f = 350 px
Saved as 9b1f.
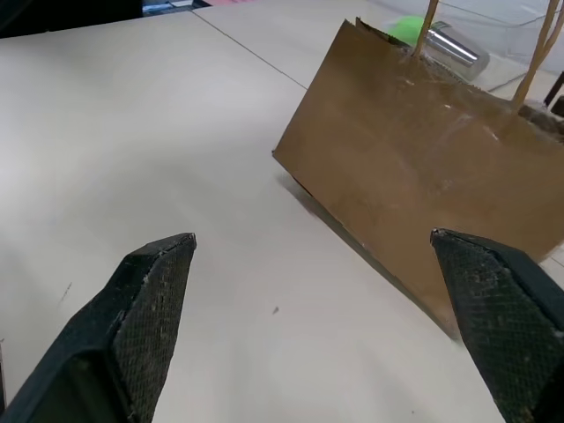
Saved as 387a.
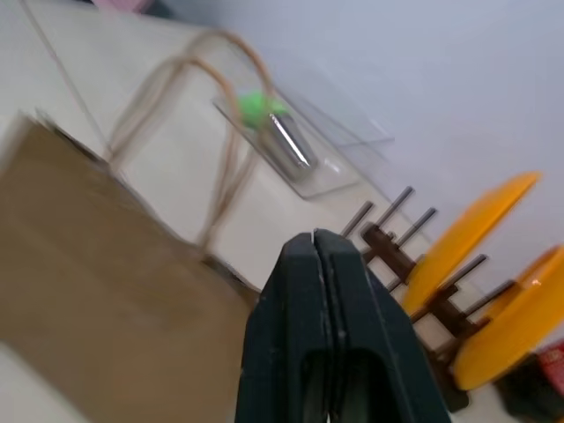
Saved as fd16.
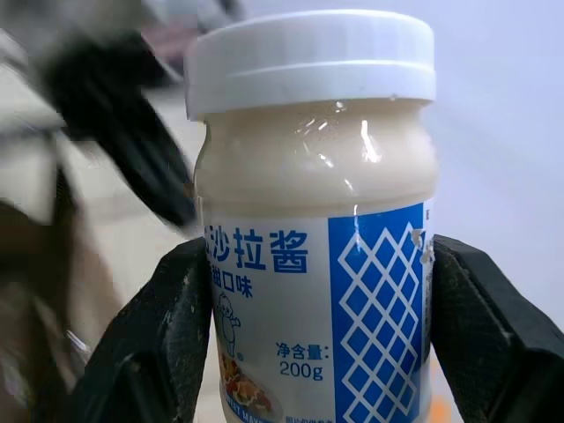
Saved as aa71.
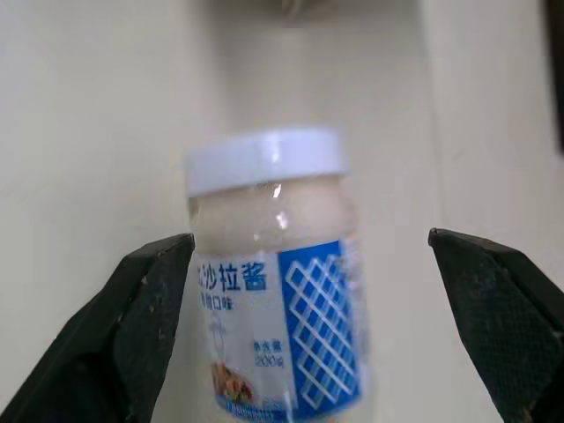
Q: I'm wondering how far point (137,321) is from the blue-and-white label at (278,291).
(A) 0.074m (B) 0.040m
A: B
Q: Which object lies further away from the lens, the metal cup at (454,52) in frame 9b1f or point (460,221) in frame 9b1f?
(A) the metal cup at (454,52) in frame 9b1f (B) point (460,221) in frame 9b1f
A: A
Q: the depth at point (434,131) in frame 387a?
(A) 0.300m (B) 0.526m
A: B
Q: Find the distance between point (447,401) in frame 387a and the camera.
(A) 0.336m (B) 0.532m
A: A
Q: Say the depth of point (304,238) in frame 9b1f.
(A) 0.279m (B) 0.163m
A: A
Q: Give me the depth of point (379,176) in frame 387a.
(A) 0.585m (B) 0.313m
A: A
